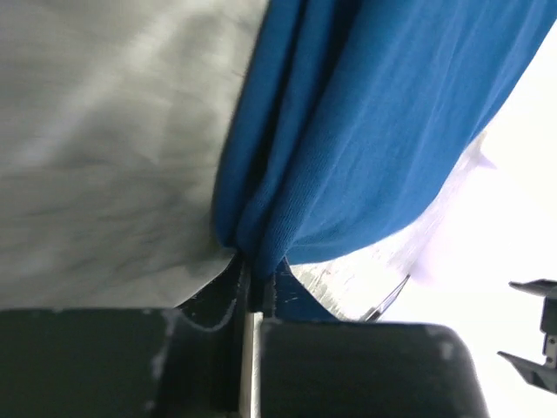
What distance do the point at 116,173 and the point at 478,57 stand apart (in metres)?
0.22

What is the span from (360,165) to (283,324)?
141mm

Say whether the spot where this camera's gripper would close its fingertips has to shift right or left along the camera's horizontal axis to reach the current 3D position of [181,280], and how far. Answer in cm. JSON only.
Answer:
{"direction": "left", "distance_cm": 3.0}

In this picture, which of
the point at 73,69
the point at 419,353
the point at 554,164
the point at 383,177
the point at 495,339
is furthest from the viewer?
the point at 495,339

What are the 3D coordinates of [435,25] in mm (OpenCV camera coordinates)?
(66, -77, 140)

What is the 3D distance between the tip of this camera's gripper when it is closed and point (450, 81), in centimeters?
14.8

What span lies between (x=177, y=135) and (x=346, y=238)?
136 millimetres

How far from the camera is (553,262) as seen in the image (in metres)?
0.68

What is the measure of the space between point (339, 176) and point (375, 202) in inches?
2.28

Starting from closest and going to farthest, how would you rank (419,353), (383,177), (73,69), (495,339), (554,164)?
(419,353)
(73,69)
(383,177)
(554,164)
(495,339)

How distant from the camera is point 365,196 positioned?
18.7 cm

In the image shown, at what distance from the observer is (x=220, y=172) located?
0.362ft

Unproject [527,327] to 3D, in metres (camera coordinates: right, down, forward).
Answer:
(0.537, 0.250, 0.721)

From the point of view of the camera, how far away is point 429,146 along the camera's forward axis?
8.92 inches

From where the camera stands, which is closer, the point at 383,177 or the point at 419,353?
the point at 419,353

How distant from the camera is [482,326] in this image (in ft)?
2.55

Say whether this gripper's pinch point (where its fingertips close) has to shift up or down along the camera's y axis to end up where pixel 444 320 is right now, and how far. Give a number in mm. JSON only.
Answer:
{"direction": "down", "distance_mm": 249}

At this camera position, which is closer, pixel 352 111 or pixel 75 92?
pixel 75 92

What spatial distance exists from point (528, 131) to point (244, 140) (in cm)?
53.4

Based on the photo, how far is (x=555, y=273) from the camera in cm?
67.7

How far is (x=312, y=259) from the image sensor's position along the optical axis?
190mm

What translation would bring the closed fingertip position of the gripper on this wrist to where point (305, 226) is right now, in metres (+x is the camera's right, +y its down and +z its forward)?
(0.019, -0.011, 0.001)

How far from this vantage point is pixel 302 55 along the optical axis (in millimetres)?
101

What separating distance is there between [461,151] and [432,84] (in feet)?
0.41

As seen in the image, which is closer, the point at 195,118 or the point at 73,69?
the point at 73,69

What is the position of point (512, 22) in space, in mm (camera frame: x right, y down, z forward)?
(138, -111, 198)

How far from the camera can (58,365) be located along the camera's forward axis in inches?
1.19
